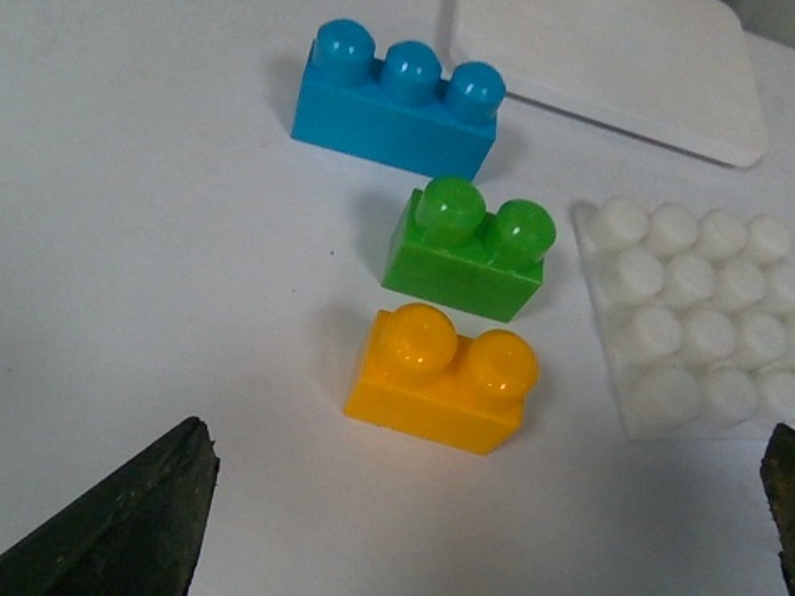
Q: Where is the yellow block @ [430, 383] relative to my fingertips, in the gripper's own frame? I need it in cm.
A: left 0.6; down 7.3; forward 11.9
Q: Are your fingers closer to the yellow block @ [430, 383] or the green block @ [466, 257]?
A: yellow block
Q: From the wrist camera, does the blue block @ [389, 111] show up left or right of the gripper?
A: left
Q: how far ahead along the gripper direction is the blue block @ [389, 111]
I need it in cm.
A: 23.9
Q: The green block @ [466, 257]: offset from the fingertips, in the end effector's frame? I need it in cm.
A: right 1.0; down 5.0; forward 17.7
